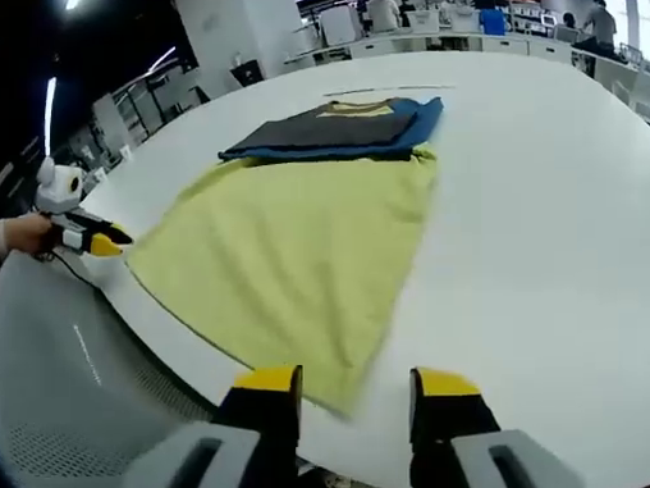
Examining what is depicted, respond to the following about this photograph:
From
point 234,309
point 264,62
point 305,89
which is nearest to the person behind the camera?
point 234,309

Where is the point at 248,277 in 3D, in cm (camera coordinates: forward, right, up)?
(20.4, -6.0, -2.6)

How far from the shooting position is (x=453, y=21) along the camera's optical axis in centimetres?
151.8

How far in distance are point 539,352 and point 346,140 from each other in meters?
0.302

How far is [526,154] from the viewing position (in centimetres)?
21.5

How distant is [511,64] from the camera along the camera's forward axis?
1.710ft

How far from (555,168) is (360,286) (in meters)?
0.230

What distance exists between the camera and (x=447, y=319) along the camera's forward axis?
135mm

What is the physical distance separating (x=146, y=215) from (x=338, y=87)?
20.55 inches

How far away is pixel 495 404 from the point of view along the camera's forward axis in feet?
0.306

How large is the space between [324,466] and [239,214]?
0.794ft

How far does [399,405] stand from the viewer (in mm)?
111

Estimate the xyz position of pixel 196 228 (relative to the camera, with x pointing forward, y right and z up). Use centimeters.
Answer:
(29.1, -15.1, 1.7)

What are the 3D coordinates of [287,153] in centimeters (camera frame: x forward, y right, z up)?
(34.7, -5.2, 12.2)

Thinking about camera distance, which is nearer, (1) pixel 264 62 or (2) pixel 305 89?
(2) pixel 305 89

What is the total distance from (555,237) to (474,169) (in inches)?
4.17

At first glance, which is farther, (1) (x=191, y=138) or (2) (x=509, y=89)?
(1) (x=191, y=138)

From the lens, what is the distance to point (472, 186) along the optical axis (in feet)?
0.671

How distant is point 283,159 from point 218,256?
0.166 m

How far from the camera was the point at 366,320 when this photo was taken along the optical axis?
0.482ft

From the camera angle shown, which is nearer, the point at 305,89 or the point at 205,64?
the point at 305,89

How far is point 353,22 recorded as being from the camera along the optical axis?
1.872 m

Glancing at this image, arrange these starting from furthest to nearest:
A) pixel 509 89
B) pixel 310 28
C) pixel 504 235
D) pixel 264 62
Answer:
1. pixel 264 62
2. pixel 310 28
3. pixel 509 89
4. pixel 504 235
